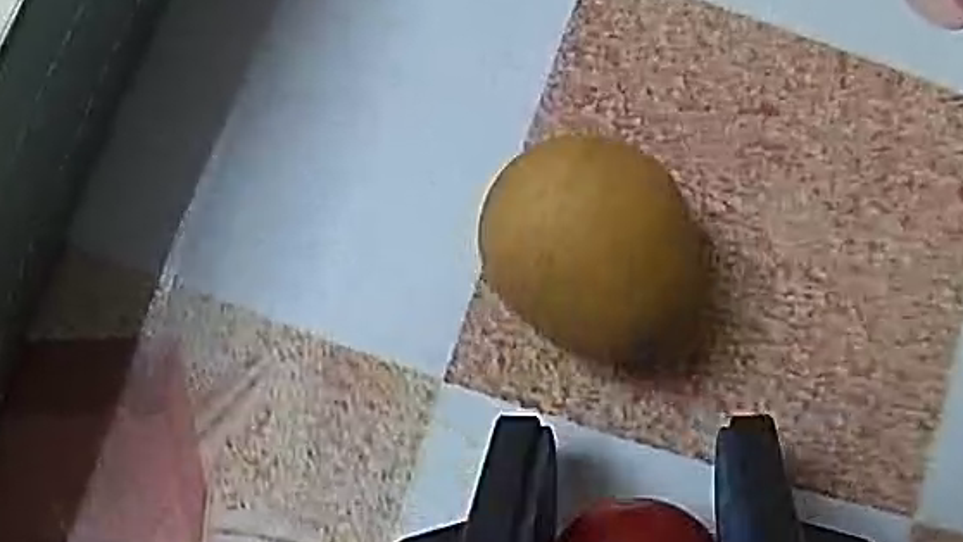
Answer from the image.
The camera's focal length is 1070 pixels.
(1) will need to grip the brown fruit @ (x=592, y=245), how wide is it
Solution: 2.7 centimetres
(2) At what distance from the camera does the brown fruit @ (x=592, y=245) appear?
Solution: 11.6 centimetres
